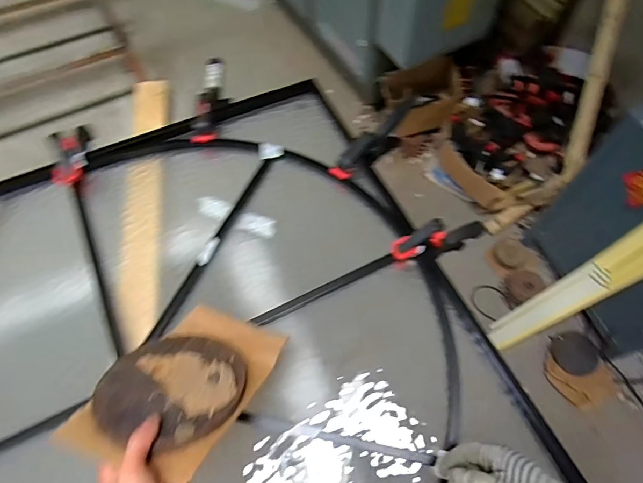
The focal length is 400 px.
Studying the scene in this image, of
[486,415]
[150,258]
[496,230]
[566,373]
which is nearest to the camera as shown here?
[486,415]

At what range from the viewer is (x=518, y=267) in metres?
1.48

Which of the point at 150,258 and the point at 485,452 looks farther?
the point at 150,258

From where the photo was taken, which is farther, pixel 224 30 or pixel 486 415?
pixel 224 30

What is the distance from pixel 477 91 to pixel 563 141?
435mm

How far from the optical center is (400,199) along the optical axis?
1.68 m

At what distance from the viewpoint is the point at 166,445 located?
417mm

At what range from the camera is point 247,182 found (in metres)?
0.71

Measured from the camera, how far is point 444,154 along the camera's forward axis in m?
1.63

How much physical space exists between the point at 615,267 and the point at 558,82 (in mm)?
1100

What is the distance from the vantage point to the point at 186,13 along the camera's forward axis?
2.08 metres

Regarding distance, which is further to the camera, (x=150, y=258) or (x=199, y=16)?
(x=199, y=16)

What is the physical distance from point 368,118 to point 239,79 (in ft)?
2.46

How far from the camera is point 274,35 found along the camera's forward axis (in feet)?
7.18

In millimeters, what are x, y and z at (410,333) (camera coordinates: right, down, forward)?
(135, 138, 591)

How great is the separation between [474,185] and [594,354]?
0.73 meters

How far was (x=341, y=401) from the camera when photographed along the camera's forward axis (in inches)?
21.49

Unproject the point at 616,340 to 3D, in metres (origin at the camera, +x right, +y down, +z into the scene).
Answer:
(0.931, 0.311, 1.172)

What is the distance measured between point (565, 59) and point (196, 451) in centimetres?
199.8

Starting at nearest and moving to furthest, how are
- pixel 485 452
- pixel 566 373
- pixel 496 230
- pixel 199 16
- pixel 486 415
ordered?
pixel 485 452 < pixel 486 415 < pixel 566 373 < pixel 496 230 < pixel 199 16

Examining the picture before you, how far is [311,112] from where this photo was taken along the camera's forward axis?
0.81 metres

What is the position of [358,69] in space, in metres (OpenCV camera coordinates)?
(0.171, -0.766, 1.784)

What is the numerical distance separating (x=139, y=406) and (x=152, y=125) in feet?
1.90
